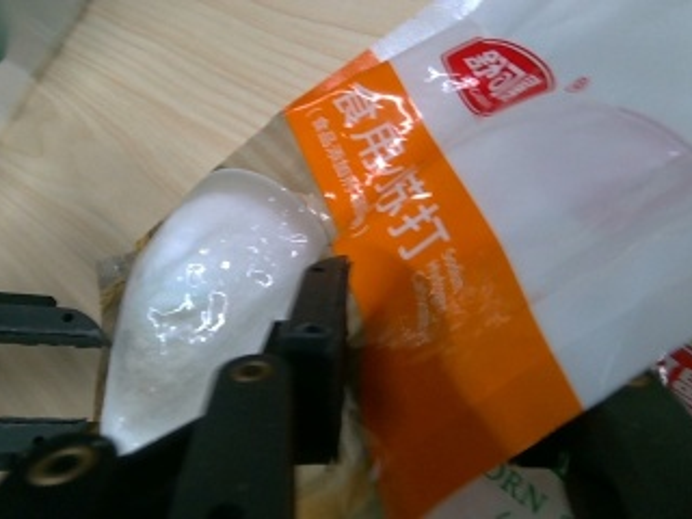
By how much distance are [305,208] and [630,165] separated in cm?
8.4

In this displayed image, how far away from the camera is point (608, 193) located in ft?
0.28

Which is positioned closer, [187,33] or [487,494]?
[487,494]

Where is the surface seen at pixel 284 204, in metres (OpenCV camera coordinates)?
(-0.018, -0.016, 0.138)

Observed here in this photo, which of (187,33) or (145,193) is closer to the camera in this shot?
(145,193)

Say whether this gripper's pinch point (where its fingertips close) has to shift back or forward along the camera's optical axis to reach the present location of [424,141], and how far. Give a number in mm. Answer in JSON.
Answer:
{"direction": "forward", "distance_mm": 26}

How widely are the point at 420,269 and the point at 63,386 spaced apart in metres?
0.17

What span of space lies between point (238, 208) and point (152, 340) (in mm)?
43

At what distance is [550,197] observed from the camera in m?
0.09

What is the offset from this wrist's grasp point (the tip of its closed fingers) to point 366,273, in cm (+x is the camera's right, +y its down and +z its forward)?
(-0.8, -0.3, 0.4)

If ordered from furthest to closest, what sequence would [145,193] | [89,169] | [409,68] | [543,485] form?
[89,169] > [145,193] > [409,68] > [543,485]

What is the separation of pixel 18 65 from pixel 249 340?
253 millimetres

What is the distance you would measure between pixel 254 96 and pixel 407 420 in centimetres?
15.9

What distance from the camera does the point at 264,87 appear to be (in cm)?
20.1

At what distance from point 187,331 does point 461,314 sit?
0.237 feet

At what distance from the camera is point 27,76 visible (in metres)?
0.27

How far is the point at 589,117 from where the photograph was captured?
101 mm

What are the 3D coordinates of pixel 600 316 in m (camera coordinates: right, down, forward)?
(0.043, 0.010, 0.077)

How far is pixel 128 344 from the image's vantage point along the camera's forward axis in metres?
0.14

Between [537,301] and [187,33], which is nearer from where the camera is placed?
[537,301]

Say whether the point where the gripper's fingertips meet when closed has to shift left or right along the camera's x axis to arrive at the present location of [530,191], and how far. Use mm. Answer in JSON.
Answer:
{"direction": "right", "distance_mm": 26}

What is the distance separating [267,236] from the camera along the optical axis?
127mm

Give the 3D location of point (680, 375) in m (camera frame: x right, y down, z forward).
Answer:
(0.072, 0.025, 0.097)

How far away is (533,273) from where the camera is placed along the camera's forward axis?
88mm

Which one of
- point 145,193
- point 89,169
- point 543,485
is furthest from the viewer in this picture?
point 89,169

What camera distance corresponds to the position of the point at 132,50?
0.814 feet

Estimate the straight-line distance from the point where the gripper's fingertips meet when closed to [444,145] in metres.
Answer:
0.04
